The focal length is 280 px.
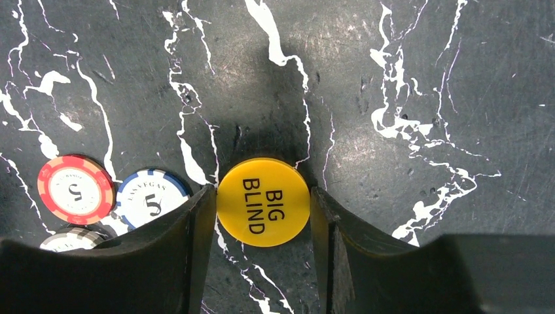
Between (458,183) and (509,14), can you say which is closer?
(509,14)

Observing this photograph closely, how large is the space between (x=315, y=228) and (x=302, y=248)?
0.115 feet

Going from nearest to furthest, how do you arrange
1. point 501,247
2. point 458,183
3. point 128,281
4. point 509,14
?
point 501,247
point 128,281
point 509,14
point 458,183

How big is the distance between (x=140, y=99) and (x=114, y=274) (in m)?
0.104

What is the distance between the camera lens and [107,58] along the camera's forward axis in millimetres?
132

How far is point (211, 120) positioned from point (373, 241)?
97 millimetres

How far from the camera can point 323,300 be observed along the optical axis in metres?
0.115

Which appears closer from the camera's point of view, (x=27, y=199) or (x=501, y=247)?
(x=501, y=247)

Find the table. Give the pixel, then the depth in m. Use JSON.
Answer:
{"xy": [426, 79], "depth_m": 0.134}

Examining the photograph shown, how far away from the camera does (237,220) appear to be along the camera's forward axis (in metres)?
0.149

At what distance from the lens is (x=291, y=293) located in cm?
17.2

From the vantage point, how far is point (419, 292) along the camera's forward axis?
4.5cm

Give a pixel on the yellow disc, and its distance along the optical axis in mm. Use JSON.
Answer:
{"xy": [263, 203], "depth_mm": 146}

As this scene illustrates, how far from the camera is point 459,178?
149mm

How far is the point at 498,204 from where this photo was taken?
15.3cm

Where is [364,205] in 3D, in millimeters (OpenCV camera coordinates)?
(47, 25, 154)

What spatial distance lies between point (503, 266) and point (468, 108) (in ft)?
0.432

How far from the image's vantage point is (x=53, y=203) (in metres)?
0.152

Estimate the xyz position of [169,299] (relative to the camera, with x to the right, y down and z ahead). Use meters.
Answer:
(-0.032, 0.041, 0.084)
